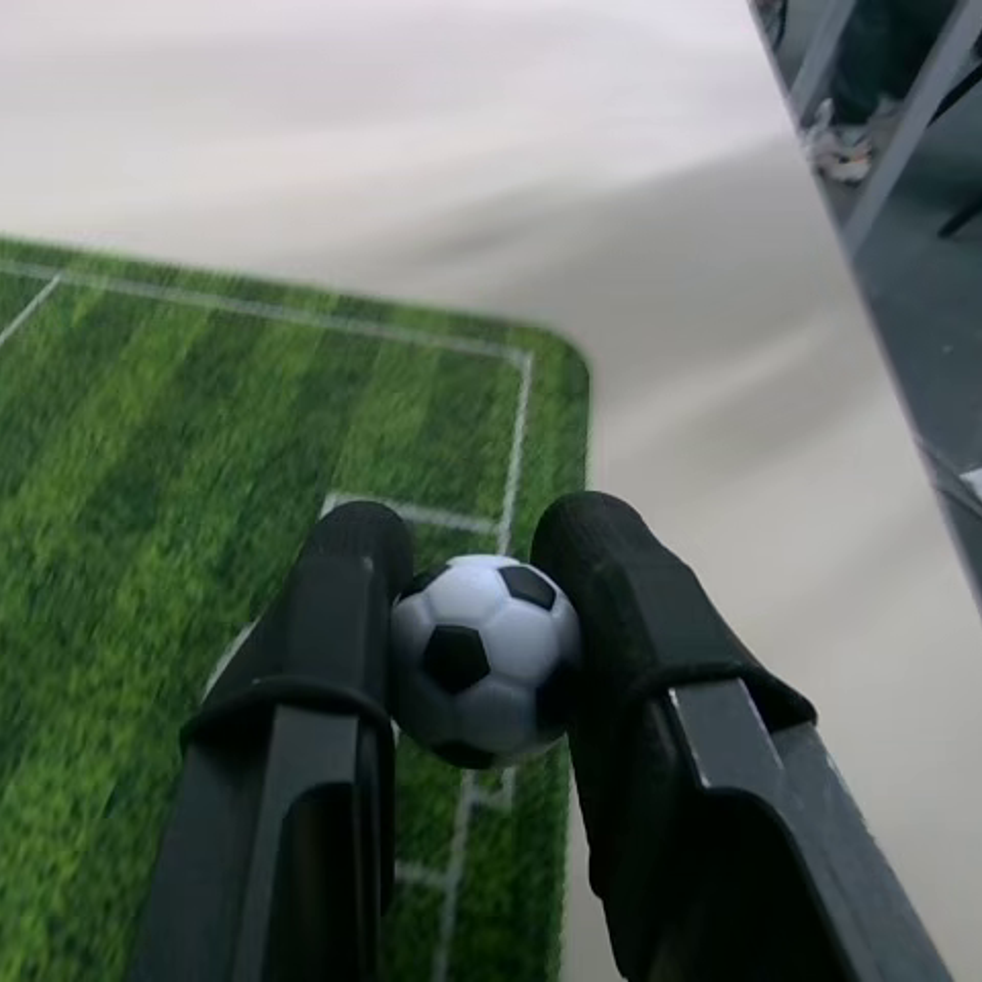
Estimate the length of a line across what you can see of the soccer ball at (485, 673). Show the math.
Physical size ≈ 2.1 cm
Opposite edges: (485, 557), (485, 768)
Size in the image = 768 - 557 = 211 px
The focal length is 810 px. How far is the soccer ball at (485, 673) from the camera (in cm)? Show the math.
Depth = focal length · physical size / size in the image = 810 · 2.1 / 211 = 8.1 cm
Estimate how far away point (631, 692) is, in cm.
6.5
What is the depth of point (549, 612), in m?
0.08
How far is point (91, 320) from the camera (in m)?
0.18
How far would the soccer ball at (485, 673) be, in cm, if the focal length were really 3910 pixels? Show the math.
Depth = focal length · physical size / size in the image = 3910 · 2.1 / 211 = 38.9 cm
